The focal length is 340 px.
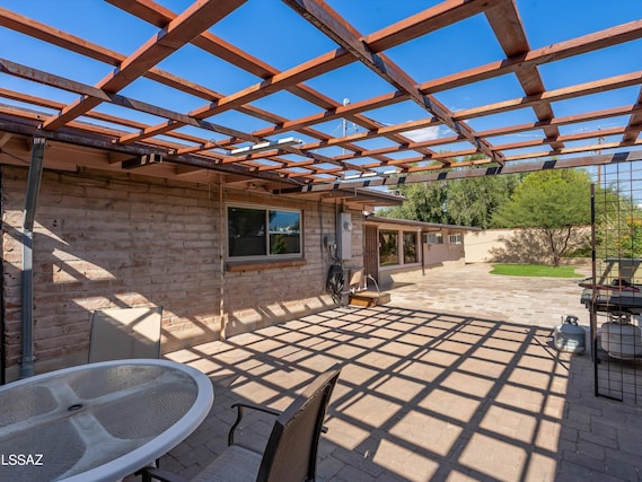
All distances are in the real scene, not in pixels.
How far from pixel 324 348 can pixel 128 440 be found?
11.9 feet

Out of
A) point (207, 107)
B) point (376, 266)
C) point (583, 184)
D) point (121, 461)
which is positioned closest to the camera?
point (121, 461)

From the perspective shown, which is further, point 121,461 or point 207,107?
point 207,107

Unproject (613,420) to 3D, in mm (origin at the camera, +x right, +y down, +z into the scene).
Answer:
(2426, 1494, 2977)

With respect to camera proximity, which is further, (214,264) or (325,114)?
(214,264)

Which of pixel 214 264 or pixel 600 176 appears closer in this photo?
pixel 600 176

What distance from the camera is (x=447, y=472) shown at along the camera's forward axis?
7.52 ft

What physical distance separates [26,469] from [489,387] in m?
3.76

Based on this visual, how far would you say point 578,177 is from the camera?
2175 centimetres

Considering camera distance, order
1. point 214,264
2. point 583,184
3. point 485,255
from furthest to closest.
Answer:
1. point 485,255
2. point 583,184
3. point 214,264

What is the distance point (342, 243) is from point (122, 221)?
474cm

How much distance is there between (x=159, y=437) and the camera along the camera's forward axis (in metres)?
1.47

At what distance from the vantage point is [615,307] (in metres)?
4.12

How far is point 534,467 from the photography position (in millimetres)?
2351

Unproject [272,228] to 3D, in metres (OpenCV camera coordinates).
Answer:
(-0.93, -0.24, 6.46)

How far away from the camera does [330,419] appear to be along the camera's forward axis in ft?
9.72

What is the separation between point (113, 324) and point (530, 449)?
341 cm

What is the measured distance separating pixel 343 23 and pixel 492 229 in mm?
23071

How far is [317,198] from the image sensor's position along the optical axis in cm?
719

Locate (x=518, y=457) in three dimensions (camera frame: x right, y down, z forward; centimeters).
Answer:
(137, 151, 245)

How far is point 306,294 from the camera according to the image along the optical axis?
280 inches

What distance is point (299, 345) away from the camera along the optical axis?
5057mm

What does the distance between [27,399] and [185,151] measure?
263 centimetres
